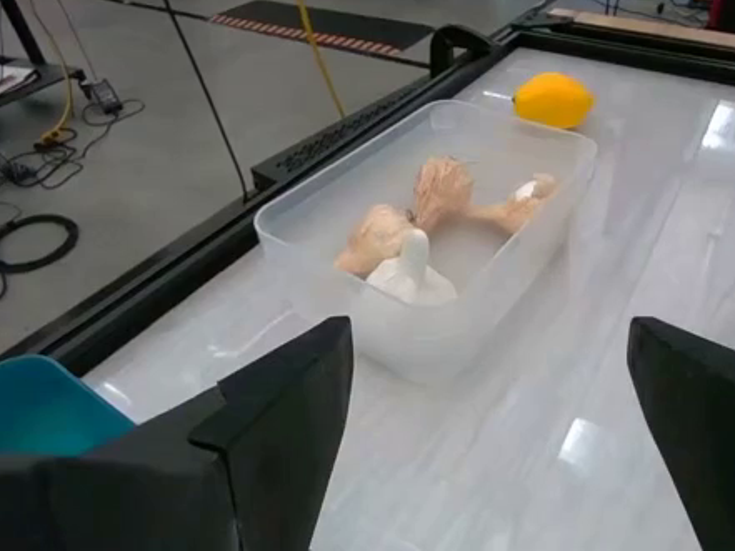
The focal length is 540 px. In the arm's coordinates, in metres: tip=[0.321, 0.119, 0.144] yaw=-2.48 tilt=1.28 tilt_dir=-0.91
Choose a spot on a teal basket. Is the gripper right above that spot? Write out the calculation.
Teal basket: at (24, 408)
Spot straight below the gripper: below the image
Offset right in the image ≈ -0.184 m
Offset up in the image ≈ 0.062 m
Image right, in the arm's axes = (cos(yaw), sin(yaw)) = (cos(-2.48), sin(-2.48)) = (-0.789, -0.614)
Image up, in the arm's axes = (-sin(yaw), cos(yaw)) = (0.614, -0.789)
Move = offset right × image right + offset up × image up = -0.184 × (-0.789, -0.614) + 0.062 × (0.614, -0.789) = (0.183, 0.064) m
Target = tip + move = (0.321, 0.119) + (0.183, 0.064) = (0.504, 0.183) m
Length of the move = √(0.183² + 0.064²) = 0.194 m
Lined up (within 0.02 m)? 0.194 ≥ 0.02, so no
